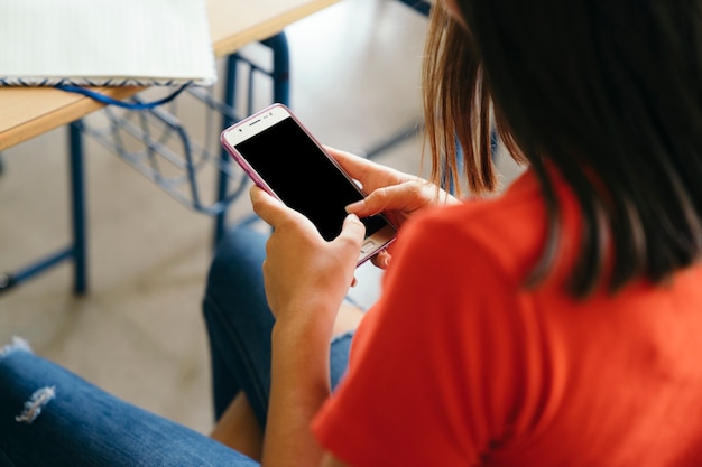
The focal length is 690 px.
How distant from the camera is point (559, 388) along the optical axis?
368 millimetres

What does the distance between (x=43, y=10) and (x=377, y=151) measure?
1.04 meters

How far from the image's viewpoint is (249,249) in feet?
2.93

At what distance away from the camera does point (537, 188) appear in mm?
376

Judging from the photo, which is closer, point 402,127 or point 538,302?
point 538,302

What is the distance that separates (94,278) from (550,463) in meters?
1.20

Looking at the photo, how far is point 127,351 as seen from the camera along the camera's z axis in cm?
133

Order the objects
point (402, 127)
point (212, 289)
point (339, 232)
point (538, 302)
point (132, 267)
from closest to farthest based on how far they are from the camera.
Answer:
point (538, 302)
point (339, 232)
point (212, 289)
point (132, 267)
point (402, 127)

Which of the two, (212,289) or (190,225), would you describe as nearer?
(212,289)

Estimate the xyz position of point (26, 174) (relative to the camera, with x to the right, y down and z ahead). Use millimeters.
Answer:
(-745, -136, 1577)

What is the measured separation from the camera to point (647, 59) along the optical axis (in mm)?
386

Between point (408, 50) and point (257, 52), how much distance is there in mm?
461

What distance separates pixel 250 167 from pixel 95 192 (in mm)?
963

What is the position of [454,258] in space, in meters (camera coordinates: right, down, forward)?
(0.05, 0.01, 0.35)

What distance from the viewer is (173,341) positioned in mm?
1360

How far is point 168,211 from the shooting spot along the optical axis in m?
1.57

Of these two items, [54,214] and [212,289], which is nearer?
[212,289]

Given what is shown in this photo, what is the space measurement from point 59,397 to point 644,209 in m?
0.62

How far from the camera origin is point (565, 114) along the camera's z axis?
0.39 metres

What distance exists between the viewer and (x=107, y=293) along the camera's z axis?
1405 mm

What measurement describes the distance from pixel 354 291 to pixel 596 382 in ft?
3.23

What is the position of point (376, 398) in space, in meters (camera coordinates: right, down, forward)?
(0.01, 0.10, 0.40)

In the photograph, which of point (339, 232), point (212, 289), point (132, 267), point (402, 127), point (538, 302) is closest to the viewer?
point (538, 302)
